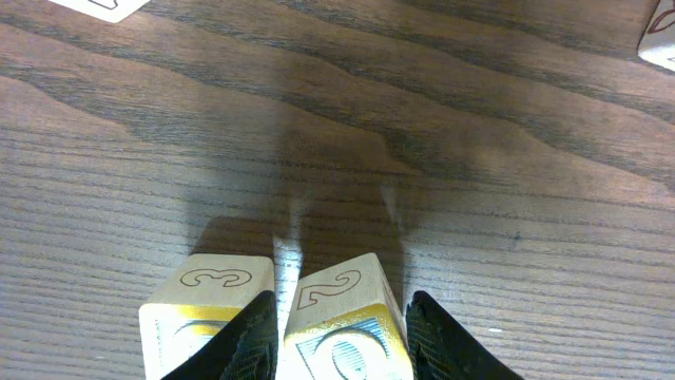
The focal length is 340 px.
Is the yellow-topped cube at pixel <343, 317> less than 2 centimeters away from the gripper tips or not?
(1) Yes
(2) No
(1) Yes

